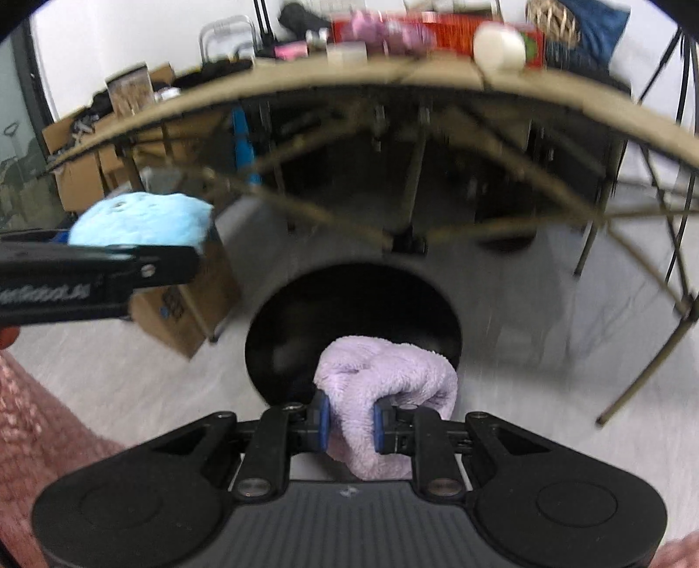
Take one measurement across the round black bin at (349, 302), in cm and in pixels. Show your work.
Physical size ≈ 22.0 cm
Edge pixels: (244, 351), (449, 302)
Size in the image = sqrt((449 - 244)^2 + (351 - 302)^2) = 211 px
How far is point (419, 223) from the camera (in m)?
0.92
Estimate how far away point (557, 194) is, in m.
0.23
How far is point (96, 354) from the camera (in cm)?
69.9
